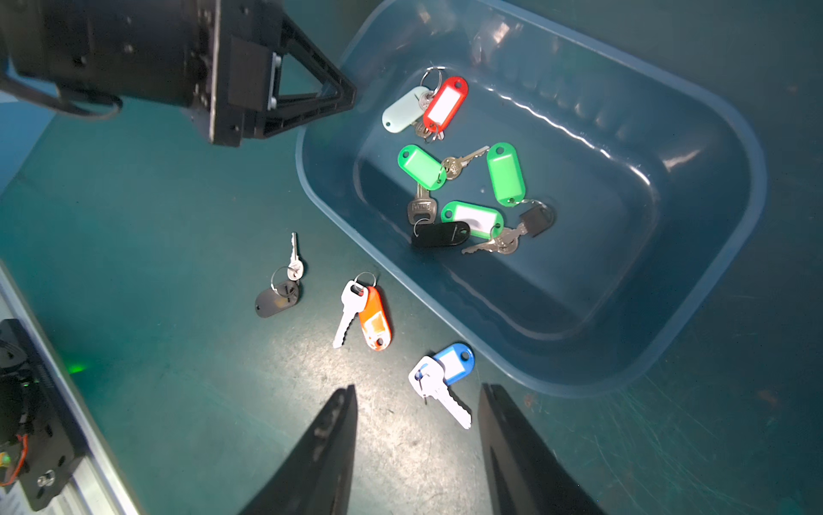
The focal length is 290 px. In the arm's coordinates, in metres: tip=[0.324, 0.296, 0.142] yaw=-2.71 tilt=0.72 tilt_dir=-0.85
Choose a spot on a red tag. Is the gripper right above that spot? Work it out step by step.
Red tag: pixel (445, 104)
Where the gripper would land: (458, 362)
Error right in the image ≈ -0.004 m
Error up in the image ≈ 0.195 m
Image right, in the arm's axes = (cos(yaw), sin(yaw)) = (cos(-2.71), sin(-2.71)) = (-0.908, -0.418)
Image up, in the arm's axes = (-sin(yaw), cos(yaw)) = (0.418, -0.908)
Move = error right × image right + error up × image up = -0.004 × (-0.908, -0.418) + 0.195 × (0.418, -0.908) = (0.085, -0.175) m
Goal = tip + move = (0.324, 0.296) + (0.085, -0.175) = (0.409, 0.121) m
Length of the move = √(0.085² + (-0.175)²) = 0.195 m
Lined up (within 0.02 m)? 0.195 ≥ 0.02, so no
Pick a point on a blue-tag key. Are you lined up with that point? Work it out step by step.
Blue-tag key: pixel (452, 362)
Where the gripper would land: (458, 362)
Error right in the image ≈ -0.004 m
Error up in the image ≈ 0.000 m
Image right, in the arm's axes = (cos(yaw), sin(yaw)) = (cos(-2.71), sin(-2.71)) = (-0.908, -0.418)
Image up, in the arm's axes = (-sin(yaw), cos(yaw)) = (0.418, -0.908)
Move = error right × image right + error up × image up = -0.004 × (-0.908, -0.418) + 0.000 × (0.418, -0.908) = (0.004, 0.002) m
Goal = tip + move = (0.324, 0.296) + (0.004, 0.002) = (0.328, 0.298) m
Length of the move = √(0.004² + 0.002²) = 0.004 m
Lined up (within 0.02 m)? 0.004 < 0.02, so yes
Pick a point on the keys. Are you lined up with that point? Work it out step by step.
Keys: pixel (454, 168)
Where the gripper would land: (458, 362)
Error right in the image ≈ 0.001 m
Error up in the image ≈ 0.143 m
Image right, in the arm's axes = (cos(yaw), sin(yaw)) = (cos(-2.71), sin(-2.71)) = (-0.908, -0.418)
Image up, in the arm's axes = (-sin(yaw), cos(yaw)) = (0.418, -0.908)
Move = error right × image right + error up × image up = 0.001 × (-0.908, -0.418) + 0.143 × (0.418, -0.908) = (0.059, -0.130) m
Goal = tip + move = (0.324, 0.296) + (0.059, -0.130) = (0.383, 0.166) m
Length of the move = √(0.059² + (-0.130)²) = 0.143 m
Lined up (within 0.02 m)? 0.143 ≥ 0.02, so no
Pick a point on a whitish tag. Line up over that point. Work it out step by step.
Whitish tag: pixel (401, 115)
Where the gripper would land: (458, 362)
Error right in the image ≈ -0.043 m
Error up in the image ≈ 0.191 m
Image right, in the arm's axes = (cos(yaw), sin(yaw)) = (cos(-2.71), sin(-2.71)) = (-0.908, -0.418)
Image up, in the arm's axes = (-sin(yaw), cos(yaw)) = (0.418, -0.908)
Move = error right × image right + error up × image up = -0.043 × (-0.908, -0.418) + 0.191 × (0.418, -0.908) = (0.119, -0.155) m
Goal = tip + move = (0.324, 0.296) + (0.119, -0.155) = (0.443, 0.141) m
Length of the move = √(0.119² + (-0.155)²) = 0.195 m
Lined up before moving (within 0.02 m)? 0.195 ≥ 0.02, so no
